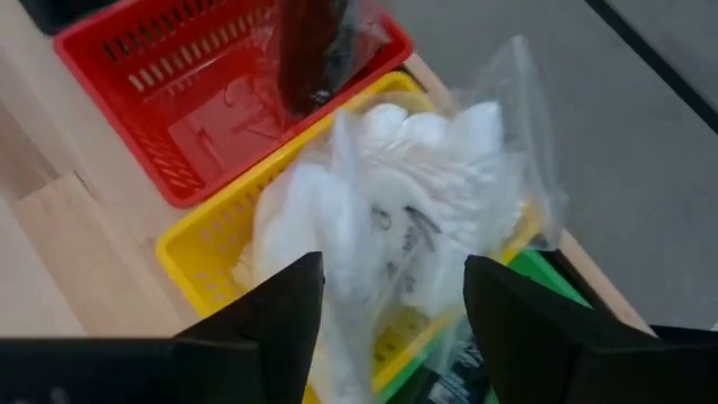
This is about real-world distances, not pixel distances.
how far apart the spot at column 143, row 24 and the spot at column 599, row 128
roughly 1.486 metres

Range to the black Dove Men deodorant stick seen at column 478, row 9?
not in frame

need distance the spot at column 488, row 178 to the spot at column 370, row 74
roughly 0.091 metres

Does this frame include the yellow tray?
yes

